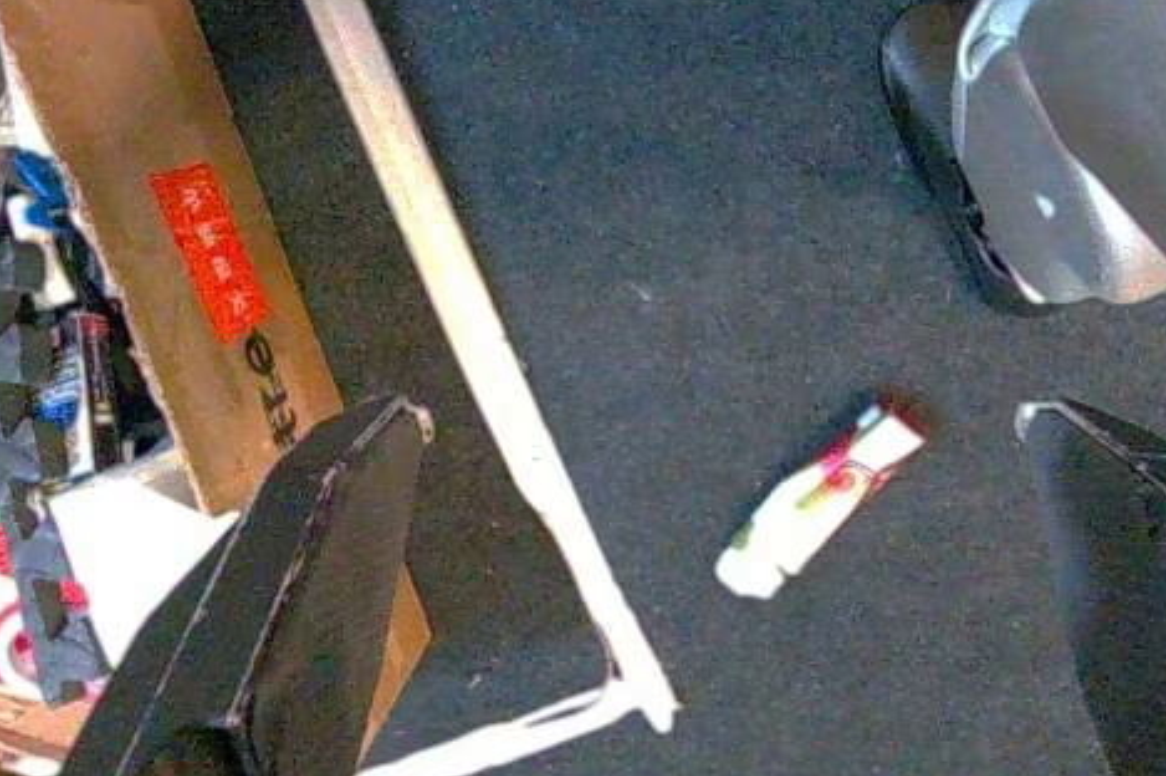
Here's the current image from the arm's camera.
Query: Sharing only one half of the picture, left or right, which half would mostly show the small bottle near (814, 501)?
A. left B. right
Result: B
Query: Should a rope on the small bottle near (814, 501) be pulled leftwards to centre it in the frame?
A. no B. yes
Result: B
